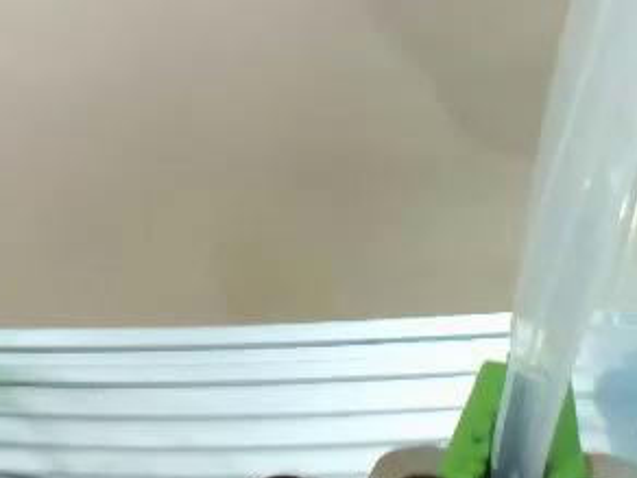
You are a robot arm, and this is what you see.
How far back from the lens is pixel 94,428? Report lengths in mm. 561
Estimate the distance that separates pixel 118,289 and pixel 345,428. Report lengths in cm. 26.1
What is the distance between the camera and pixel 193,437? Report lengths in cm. 55.8
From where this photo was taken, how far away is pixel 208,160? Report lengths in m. 0.299
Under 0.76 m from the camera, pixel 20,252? Yes
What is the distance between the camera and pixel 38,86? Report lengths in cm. 28.8
